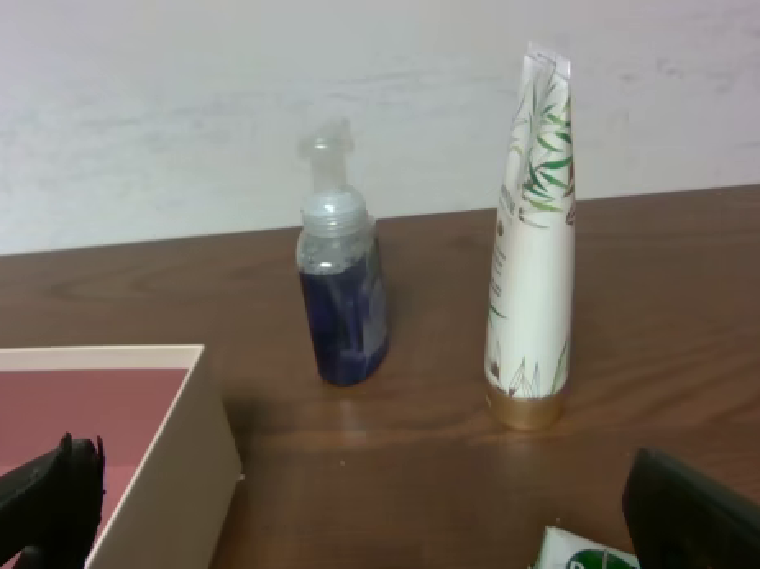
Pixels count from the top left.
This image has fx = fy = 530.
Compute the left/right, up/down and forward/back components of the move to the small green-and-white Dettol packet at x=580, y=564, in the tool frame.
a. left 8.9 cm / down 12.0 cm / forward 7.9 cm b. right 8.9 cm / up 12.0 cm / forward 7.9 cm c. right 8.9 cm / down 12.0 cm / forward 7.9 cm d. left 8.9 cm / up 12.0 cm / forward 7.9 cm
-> c
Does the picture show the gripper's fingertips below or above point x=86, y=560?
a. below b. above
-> b
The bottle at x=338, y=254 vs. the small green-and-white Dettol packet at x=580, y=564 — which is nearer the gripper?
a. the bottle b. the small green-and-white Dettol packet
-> b
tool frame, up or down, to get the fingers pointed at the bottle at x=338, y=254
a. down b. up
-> a
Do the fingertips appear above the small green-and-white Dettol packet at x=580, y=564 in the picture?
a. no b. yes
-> b
